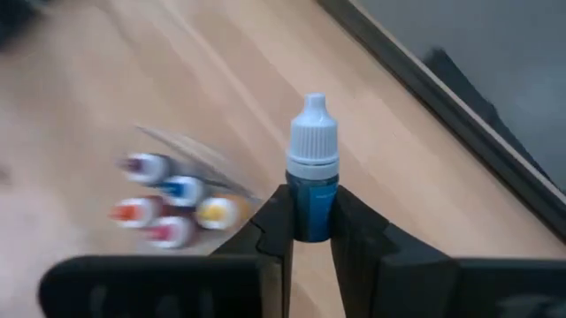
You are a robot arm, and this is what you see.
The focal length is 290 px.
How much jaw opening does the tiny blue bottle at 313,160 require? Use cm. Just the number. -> 1.7
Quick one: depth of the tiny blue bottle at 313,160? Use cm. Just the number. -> 9.1
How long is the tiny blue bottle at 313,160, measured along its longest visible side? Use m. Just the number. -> 0.049
